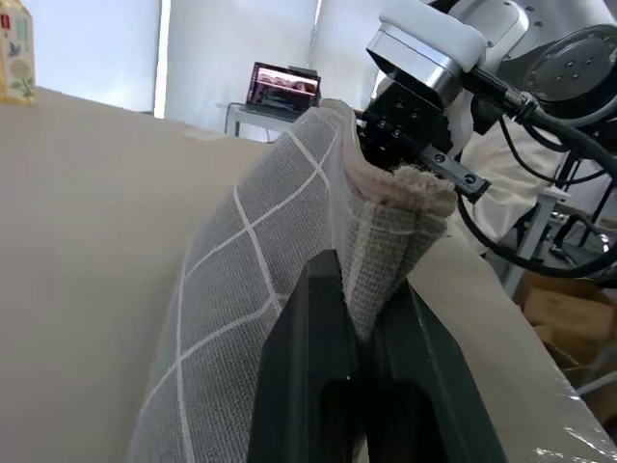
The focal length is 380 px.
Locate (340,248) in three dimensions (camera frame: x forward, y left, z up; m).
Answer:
(0.069, -0.006, -0.003)

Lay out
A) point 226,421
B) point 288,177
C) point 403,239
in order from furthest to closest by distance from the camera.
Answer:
point 288,177 → point 226,421 → point 403,239

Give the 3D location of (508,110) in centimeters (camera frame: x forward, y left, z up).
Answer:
(19.7, -10.4, 6.4)

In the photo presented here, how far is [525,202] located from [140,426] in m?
0.918

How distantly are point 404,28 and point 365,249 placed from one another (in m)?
0.148

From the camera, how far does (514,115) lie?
197 millimetres

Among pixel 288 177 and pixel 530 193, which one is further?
pixel 530 193

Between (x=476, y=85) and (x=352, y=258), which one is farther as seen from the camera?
(x=476, y=85)

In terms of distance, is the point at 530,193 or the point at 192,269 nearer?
the point at 192,269

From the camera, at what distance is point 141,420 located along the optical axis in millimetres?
116

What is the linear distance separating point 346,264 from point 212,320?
5.6cm

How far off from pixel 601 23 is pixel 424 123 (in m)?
0.143

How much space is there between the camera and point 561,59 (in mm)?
245

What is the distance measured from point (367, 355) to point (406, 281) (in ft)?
0.058

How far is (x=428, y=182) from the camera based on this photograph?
2.40 inches

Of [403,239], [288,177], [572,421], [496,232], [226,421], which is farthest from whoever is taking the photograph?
[496,232]

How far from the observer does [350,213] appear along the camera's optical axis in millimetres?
63

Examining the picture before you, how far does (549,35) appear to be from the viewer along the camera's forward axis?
0.790ft

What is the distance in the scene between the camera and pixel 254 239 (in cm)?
12.3

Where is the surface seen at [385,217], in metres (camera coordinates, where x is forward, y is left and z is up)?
(0.060, -0.012, 0.002)

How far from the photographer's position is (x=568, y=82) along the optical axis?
0.246 meters

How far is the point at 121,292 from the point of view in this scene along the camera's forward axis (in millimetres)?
193
